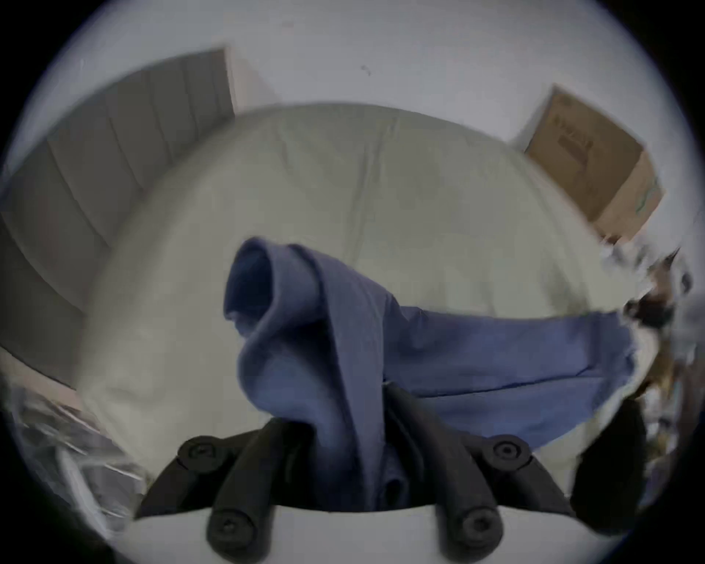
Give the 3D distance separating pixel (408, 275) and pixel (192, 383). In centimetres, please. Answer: Somewhere around 29.4 cm.
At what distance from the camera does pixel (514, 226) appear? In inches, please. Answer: Around 12.2 in.
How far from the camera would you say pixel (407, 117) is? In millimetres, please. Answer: The depth is 626 mm.
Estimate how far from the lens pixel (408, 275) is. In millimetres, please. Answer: Approximately 249 mm.
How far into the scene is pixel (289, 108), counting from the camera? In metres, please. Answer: Estimated at 0.702 m.
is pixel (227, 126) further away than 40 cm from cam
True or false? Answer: True.
